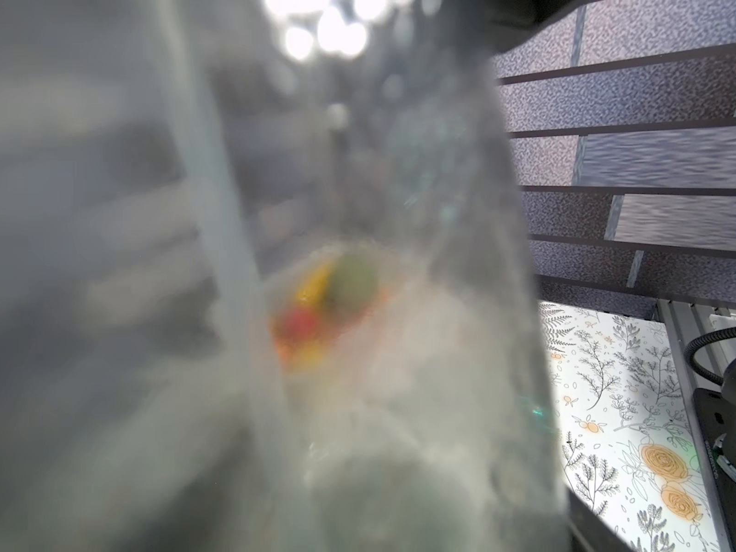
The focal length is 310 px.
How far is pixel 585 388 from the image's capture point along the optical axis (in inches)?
16.85

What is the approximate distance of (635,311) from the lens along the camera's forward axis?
0.586 m

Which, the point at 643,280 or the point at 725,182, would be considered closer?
the point at 725,182

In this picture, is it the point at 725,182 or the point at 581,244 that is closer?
the point at 725,182

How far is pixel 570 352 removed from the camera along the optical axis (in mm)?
483

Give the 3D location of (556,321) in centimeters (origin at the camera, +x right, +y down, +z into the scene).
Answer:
(33.5, 7.6, 54.6)

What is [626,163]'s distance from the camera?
0.502m

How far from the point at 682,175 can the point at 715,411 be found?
325mm

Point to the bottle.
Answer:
(260, 287)

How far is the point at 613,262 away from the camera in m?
0.572

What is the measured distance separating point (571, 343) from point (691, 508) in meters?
0.228

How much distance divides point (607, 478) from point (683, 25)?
0.552 meters

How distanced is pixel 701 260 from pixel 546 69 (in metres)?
0.391

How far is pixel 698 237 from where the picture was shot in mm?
494

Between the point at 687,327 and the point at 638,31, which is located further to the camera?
the point at 687,327

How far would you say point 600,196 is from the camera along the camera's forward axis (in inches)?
21.24

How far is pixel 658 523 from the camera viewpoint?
294 millimetres

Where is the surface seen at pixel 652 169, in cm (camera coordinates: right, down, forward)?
(45.5, -16.0, 48.8)
